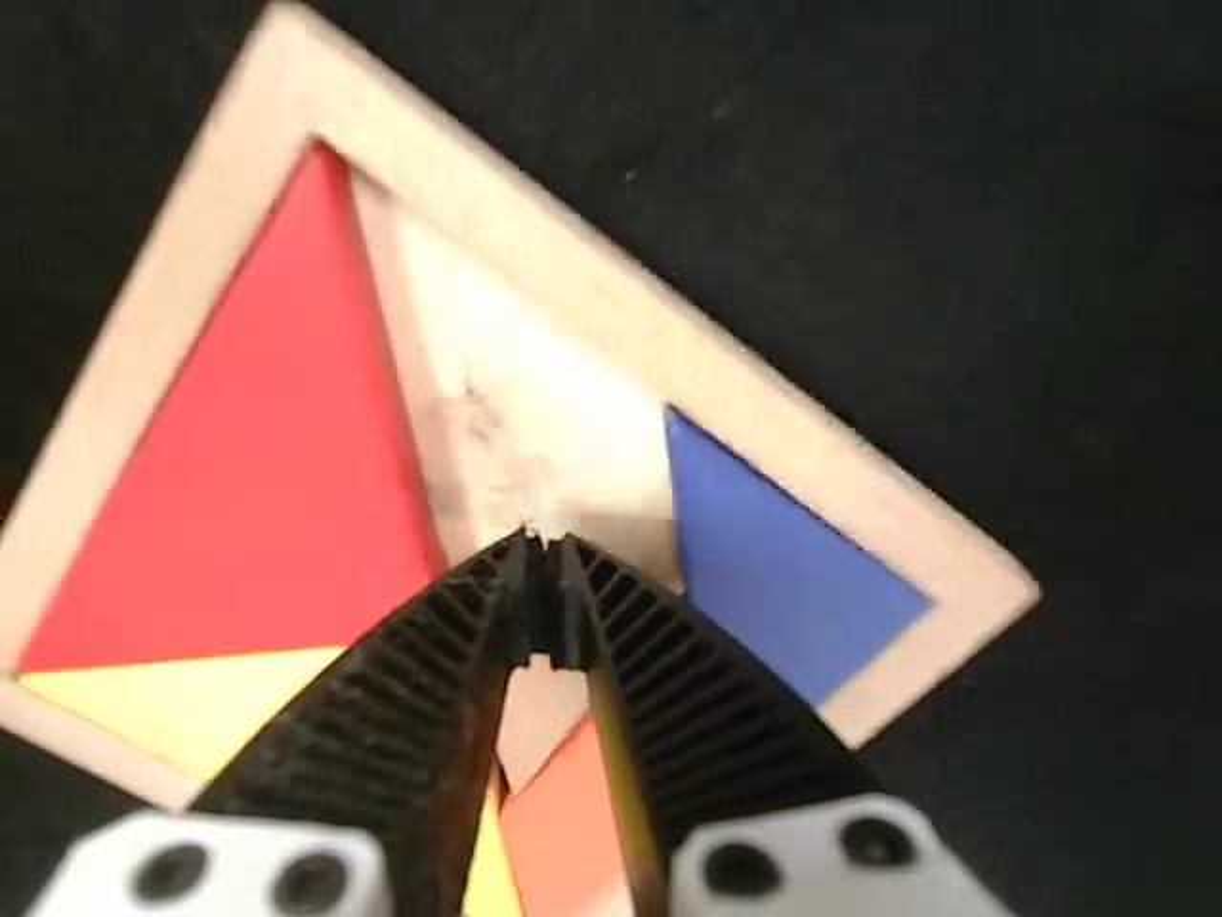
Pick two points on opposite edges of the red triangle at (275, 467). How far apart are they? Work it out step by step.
Physical size ≈ 4.2 cm
Edges: (163, 403), (440, 561)
Apparent size = √((440 − 163)² + (561 − 403)²) = 319 px
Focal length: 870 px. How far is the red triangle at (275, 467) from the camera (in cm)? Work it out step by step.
Distance = focal length × physical size / apparent size = 870 × 4.2 / 319 = 11.5 cm
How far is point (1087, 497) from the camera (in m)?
0.125
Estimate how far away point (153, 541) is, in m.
0.123
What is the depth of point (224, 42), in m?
0.099
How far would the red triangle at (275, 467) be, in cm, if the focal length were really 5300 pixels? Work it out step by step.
Distance = focal length × physical size / apparent size = 5300 × 4.2 / 319 = 69.8 cm
